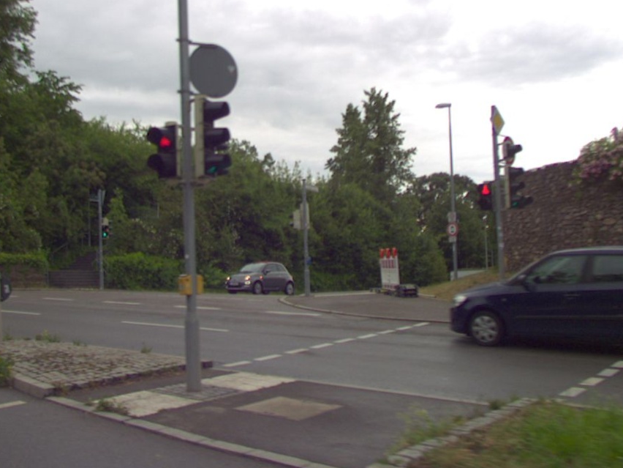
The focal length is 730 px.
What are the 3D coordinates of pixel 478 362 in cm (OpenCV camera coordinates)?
(217, 165, 987)

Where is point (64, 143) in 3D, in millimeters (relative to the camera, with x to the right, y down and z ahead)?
(-13607, -4876, 39114)

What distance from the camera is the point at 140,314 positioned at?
56.4 ft

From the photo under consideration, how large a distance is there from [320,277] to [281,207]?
5.11 meters

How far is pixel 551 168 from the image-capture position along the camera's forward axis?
19880 mm

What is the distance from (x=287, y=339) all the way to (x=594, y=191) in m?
10.3

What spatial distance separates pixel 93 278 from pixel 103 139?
40.1ft

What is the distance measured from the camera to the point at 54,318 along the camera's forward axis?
55.4 ft

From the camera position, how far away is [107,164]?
41.2 metres

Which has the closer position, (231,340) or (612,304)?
(612,304)

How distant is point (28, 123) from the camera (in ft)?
130

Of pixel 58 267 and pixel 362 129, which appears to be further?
pixel 362 129

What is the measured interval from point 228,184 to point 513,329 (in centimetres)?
3531

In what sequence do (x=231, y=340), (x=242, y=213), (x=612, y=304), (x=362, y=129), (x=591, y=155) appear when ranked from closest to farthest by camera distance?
(x=612, y=304) < (x=231, y=340) < (x=591, y=155) < (x=242, y=213) < (x=362, y=129)

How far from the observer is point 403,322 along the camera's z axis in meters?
14.9

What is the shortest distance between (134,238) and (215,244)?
451 cm

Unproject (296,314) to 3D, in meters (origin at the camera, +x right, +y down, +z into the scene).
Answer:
(-0.37, 1.80, 16.81)

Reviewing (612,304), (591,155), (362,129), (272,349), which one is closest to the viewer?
(612,304)

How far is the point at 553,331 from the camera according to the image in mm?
10679

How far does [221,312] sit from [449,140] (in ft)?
57.9

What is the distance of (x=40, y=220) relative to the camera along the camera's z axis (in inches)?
1365

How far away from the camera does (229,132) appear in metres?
7.50

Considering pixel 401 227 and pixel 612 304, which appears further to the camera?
pixel 401 227
